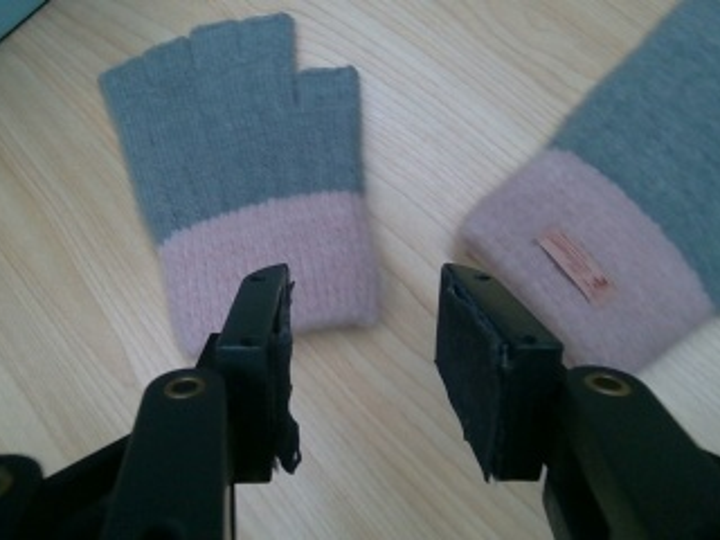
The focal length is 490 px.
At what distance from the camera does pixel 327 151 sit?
20.0 centimetres

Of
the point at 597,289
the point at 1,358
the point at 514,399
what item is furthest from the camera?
the point at 1,358

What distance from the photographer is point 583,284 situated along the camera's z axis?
0.573 feet

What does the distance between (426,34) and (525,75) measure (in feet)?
0.156

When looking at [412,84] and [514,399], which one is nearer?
[514,399]

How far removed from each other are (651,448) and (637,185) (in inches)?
6.12

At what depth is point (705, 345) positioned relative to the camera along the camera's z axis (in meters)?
0.186

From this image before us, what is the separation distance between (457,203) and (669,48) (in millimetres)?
107

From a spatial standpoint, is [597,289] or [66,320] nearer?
[597,289]

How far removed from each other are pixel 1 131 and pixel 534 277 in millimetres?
249

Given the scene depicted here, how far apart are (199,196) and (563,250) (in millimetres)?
141

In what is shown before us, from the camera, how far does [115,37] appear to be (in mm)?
232

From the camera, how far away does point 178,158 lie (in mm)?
203

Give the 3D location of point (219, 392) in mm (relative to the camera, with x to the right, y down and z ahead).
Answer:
(-19, 17, 65)

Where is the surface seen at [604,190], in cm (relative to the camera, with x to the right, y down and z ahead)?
(8.9, -2.9, 18.6)

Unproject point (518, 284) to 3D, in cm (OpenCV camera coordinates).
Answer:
(5.6, 0.5, 17.8)

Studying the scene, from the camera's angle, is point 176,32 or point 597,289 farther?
point 176,32

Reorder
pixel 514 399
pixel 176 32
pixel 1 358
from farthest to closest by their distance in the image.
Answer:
pixel 176 32
pixel 1 358
pixel 514 399

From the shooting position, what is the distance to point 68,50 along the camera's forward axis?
0.231 meters

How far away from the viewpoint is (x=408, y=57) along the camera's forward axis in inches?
8.70

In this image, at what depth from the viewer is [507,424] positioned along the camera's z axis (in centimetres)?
7.5

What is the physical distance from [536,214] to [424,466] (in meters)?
0.101

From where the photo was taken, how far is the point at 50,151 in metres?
0.218
